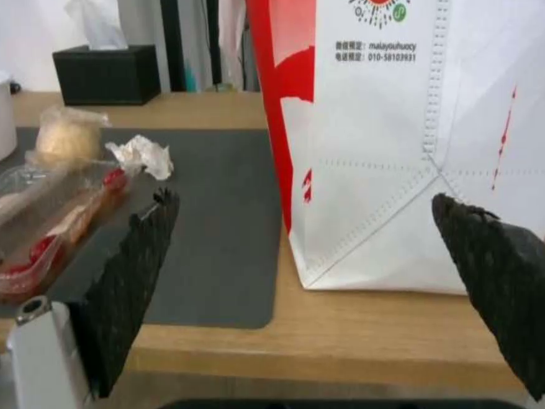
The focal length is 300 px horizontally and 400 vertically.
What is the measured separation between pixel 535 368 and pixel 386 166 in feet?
0.56

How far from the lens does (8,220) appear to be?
0.38 metres

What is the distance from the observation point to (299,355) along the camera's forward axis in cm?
23.5

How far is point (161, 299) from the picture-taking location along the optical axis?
28.5cm

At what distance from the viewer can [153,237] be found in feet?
0.34

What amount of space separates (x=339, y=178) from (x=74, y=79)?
2.567ft

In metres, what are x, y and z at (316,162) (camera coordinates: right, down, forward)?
(0.037, -0.026, 0.251)

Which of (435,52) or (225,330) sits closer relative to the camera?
(435,52)

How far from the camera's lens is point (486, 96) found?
212 millimetres

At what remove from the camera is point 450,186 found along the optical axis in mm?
232

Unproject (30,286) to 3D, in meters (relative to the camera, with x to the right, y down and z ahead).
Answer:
(-0.228, 0.058, 0.289)

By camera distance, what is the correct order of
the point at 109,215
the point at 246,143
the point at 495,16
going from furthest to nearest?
1. the point at 246,143
2. the point at 109,215
3. the point at 495,16

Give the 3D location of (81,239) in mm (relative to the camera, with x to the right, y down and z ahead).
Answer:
(-218, 30, 349)

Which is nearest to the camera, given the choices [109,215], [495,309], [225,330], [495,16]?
[495,309]

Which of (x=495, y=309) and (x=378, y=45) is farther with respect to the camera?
(x=378, y=45)

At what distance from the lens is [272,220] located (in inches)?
14.70

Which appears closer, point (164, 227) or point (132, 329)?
point (132, 329)

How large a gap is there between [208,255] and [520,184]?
0.936ft

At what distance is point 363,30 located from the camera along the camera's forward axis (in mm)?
218

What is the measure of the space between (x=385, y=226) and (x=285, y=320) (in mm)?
104

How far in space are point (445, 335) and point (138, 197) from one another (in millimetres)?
385

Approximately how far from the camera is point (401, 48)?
0.21 meters

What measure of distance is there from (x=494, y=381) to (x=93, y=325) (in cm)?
27.4
